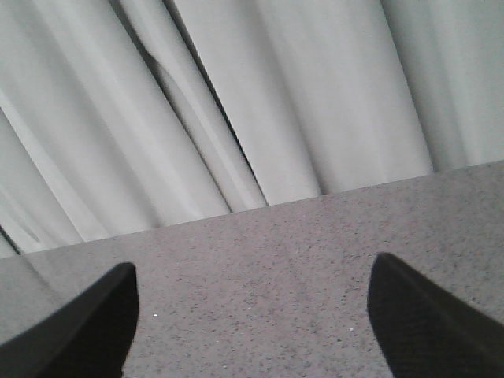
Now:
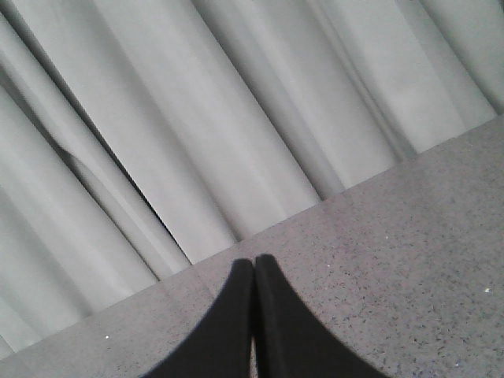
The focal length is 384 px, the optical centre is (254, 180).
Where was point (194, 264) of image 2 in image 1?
[270, 205]
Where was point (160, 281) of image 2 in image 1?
[232, 213]
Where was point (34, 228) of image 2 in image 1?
[112, 132]
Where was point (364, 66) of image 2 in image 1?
out of view
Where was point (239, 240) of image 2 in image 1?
[324, 193]
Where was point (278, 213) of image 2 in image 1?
[377, 175]
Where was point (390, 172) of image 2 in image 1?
out of view
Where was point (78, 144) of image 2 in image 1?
[168, 54]
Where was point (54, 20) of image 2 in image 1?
out of view
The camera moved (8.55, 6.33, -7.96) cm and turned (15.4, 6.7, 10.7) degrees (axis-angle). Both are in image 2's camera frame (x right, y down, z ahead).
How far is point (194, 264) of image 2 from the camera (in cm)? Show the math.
Same point in image 1: (270, 205)
Lens distortion: small
With the camera's turn undone = (270, 205) rotated by (-15.4, -6.7, -10.7) degrees = (239, 313)
Parallax in y = 313 - 264 = 49 px
Pixels from centre = 313 - 180 = 133 px
Depth = (focal length · move down - pixels from centre · move ahead) / parallax = (384 · 6.33 - 133 · (-7.96)) / 49 = (2430.72 - (-1058.68)) / 49 = 3489.4 / 49 = 71.2 cm
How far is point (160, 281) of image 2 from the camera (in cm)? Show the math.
Same point in image 1: (232, 213)
Lens distortion: small
With the camera's turn undone = (232, 213) rotated by (-15.4, -6.7, -10.7) degrees = (201, 331)
Parallax in y = 331 - 281 = 50 px
Pixels from centre = 331 - 180 = 151 px
Depth = (focal length · move down - pixels from centre · move ahead) / parallax = (384 · 6.33 - 151 · (-7.96)) / 50 = (2430.72 - (-1201.96)) / 50 = 3632.68 / 50 = 72.7 cm
